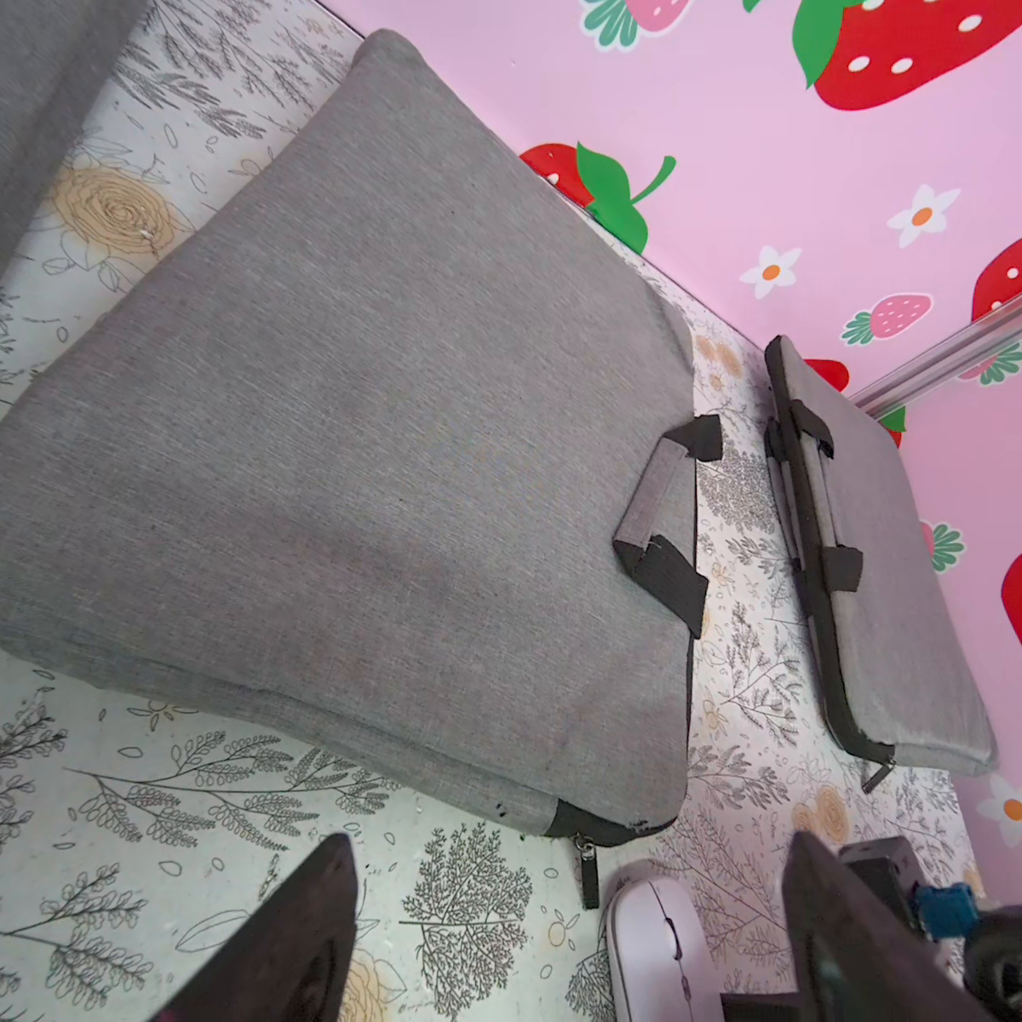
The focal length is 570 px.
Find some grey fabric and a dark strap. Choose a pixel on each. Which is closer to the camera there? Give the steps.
Grey fabric: pixel (282, 516), depth ≈ 20.7 cm
Dark strap: pixel (838, 559), depth ≈ 47.9 cm
Compare the depths: 20.7 < 47.9
Closer: grey fabric
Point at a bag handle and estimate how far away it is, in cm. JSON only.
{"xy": [657, 565], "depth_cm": 31.9}
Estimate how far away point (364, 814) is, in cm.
22.0
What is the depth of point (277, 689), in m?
0.19
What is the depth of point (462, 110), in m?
0.37
